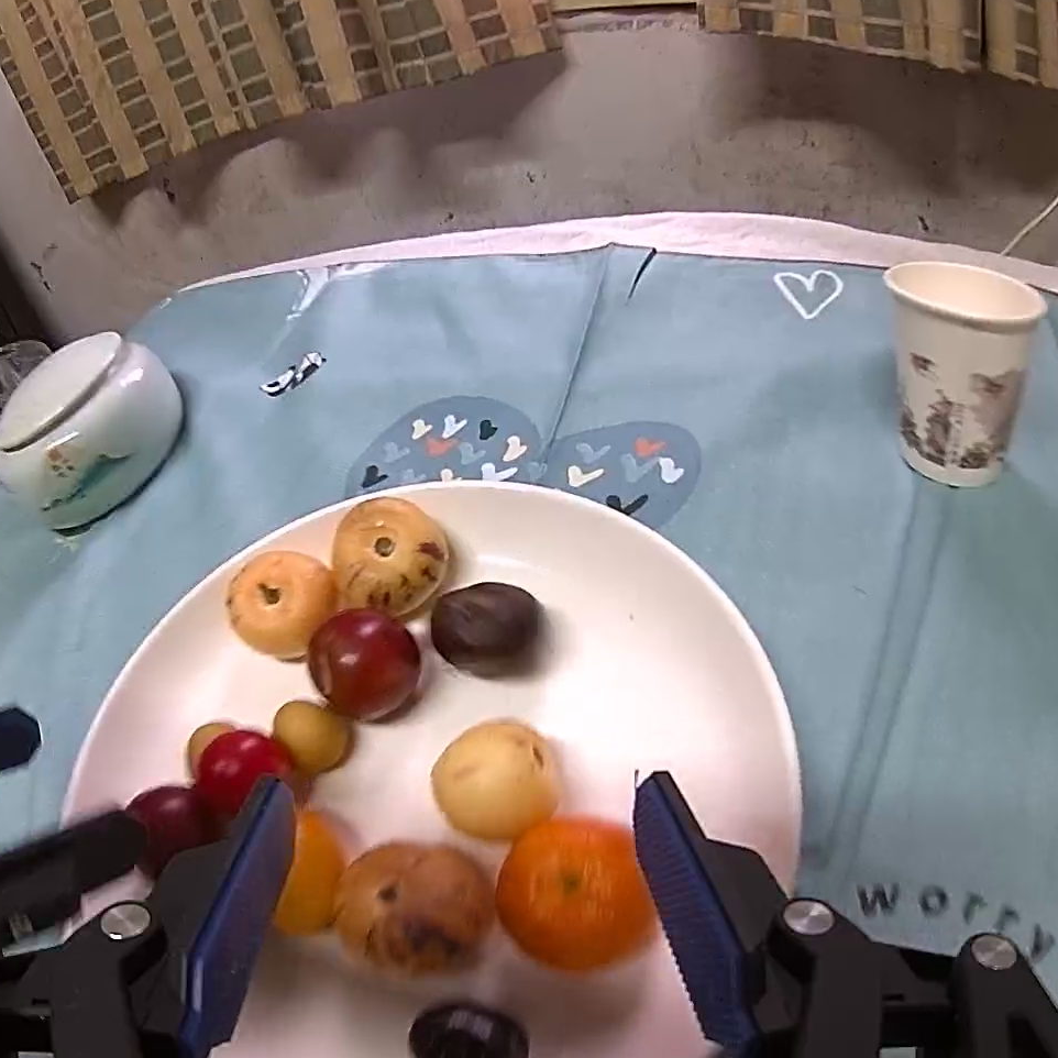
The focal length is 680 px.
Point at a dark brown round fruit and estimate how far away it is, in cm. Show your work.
Pixel: (486, 628)
Opposite edges: (474, 672), (496, 582)
Size in the image = sqrt((496 - 474)^2 + (672 - 582)^2) = 93 px
True size ≈ 3.3 cm
Distance = focal length * true size / size in the image = 680 * 3.3 / 93 = 24.1 cm
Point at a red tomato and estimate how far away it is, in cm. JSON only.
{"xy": [235, 758], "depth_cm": 20.6}
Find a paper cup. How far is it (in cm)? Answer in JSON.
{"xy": [962, 326], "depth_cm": 18.1}
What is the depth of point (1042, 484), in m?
0.214
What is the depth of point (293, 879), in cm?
18.3
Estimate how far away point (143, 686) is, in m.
0.256
